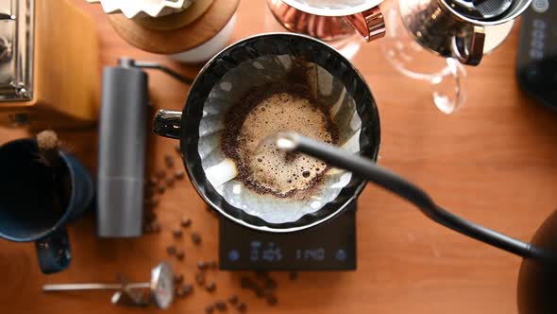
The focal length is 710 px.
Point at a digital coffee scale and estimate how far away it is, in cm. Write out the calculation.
Pixel: (291, 247)
Opposite edges: (219, 251), (355, 242)
Apparent size = √((355 − 219)² + (251 − 242)²) = 136 px
True size ≈ 11.2 cm
Distance from the camera = focal length × true size ÷ apparent size = 710 × 11.2 ÷ 136 = 58.5 cm
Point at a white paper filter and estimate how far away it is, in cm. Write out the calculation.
Pixel: (227, 166)
Opposite edges: (259, 216), (287, 55)
Apparent size = √((287 − 259)² + (216 − 55)²) = 163 px
True size ≈ 11.7 cm
Distance from the camera = focal length × true size ÷ apparent size = 710 × 11.7 ÷ 163 = 51.0 cm
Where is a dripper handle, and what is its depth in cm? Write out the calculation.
Pixel: (469, 46)
Opposite edges: (459, 61), (482, 26)
Apparent size = √((482 − 459)² + (61 − 26)²) = 42 px
True size ≈ 3.0 cm
Distance from the camera = focal length × true size ÷ apparent size = 710 × 3.0 ÷ 42 = 50.7 cm
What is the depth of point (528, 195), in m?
0.61
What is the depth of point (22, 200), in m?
0.58
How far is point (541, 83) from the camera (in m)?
0.60
